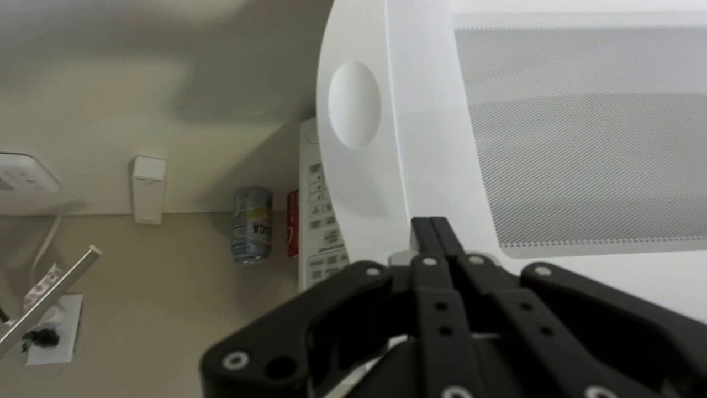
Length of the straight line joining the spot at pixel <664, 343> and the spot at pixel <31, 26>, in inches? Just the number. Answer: 19.4
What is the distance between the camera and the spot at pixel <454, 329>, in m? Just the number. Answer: 0.088
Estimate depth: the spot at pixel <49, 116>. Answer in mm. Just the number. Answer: 491
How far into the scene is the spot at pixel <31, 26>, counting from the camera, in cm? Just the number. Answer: 36.7
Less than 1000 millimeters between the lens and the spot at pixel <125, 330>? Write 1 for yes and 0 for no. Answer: 1
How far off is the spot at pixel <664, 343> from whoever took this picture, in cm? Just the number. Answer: 9.4
